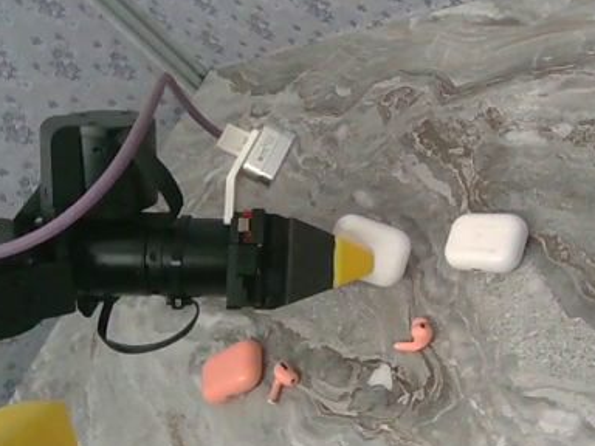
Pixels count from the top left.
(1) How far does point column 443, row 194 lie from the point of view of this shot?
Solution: 49.6 centimetres
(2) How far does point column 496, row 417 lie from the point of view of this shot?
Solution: 36.7 centimetres
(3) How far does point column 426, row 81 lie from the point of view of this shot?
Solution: 59.4 centimetres
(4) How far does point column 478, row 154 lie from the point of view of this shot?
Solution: 49.4 centimetres
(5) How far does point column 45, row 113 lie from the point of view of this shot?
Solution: 86.5 centimetres
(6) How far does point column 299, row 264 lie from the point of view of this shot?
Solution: 38.5 centimetres
